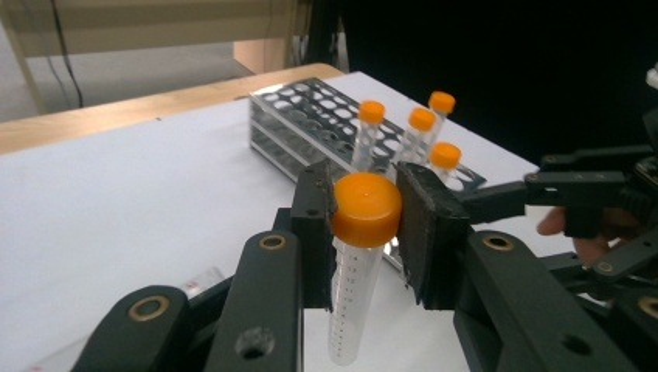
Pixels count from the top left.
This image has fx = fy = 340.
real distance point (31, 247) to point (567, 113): 45.6 in
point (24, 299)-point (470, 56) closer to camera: point (24, 299)
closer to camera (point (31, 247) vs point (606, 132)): point (31, 247)
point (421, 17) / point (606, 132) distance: 27.1 in
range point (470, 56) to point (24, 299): 47.8 in
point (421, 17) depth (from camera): 47.3 in
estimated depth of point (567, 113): 37.0 in
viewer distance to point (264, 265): 2.6 in
